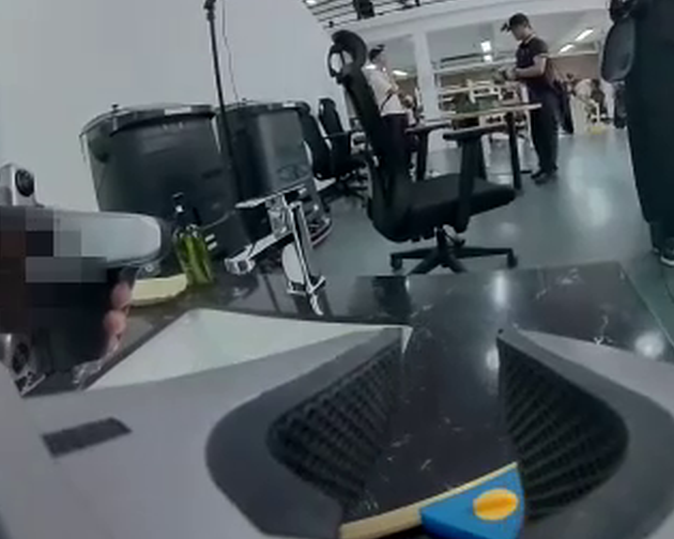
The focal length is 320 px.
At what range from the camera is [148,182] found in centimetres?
132.5

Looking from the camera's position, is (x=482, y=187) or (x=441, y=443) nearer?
(x=441, y=443)

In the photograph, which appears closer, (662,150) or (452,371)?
(452,371)

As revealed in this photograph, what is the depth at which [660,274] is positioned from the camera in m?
0.958

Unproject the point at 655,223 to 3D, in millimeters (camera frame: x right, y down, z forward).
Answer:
(1307, -113, 923)

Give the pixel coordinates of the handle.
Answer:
[478, 516]

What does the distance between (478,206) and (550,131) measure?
1865 millimetres

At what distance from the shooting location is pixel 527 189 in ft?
7.785

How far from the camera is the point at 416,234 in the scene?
1.189 metres

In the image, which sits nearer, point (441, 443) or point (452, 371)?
point (441, 443)

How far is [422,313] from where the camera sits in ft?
1.397

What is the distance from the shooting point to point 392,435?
281 mm

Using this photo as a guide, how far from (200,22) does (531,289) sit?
2.800 metres

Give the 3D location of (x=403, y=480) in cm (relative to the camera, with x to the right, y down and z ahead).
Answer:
(4.1, 16.4, 24.0)

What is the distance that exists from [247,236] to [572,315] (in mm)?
1635

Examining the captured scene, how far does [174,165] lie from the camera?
1.397m

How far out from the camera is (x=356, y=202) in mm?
3288

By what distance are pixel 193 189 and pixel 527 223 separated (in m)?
1.881
